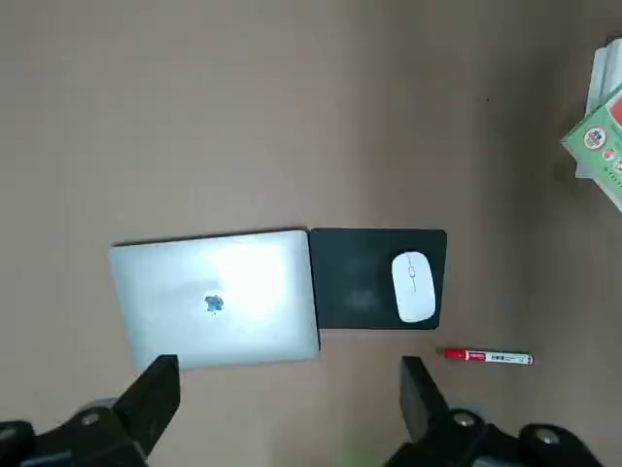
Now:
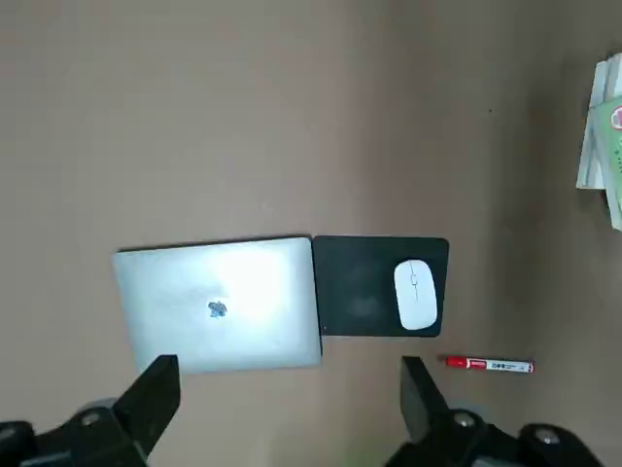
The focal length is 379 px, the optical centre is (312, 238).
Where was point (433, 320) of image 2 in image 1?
[432, 312]
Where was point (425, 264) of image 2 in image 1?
[423, 256]
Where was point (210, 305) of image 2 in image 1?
[207, 299]
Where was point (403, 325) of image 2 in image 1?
[401, 317]
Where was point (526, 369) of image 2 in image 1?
[525, 361]
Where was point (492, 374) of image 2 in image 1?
[491, 365]
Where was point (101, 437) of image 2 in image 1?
on the gripper
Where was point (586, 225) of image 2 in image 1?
[585, 215]
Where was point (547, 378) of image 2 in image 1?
[547, 370]
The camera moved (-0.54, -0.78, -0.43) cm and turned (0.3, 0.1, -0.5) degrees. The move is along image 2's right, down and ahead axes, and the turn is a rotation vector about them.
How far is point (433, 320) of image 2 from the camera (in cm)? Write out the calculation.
Same point in image 1: (432, 312)
Lens distortion: small
Without the rotation = (432, 312) rotated by (-0.3, -0.1, 0.5) degrees = (431, 315)
Shift in y = 315 - 320 = -5 px, too small to triangulate
Depth by eye ~ 57.7 cm
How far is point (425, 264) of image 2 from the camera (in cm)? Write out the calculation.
Same point in image 1: (423, 256)
Lens distortion: small
Without the rotation = (423, 256) rotated by (-0.3, -0.1, 0.5) degrees = (422, 259)
Shift in y = 259 - 264 = -5 px, too small to triangulate
Depth by eye ~ 56.8 cm
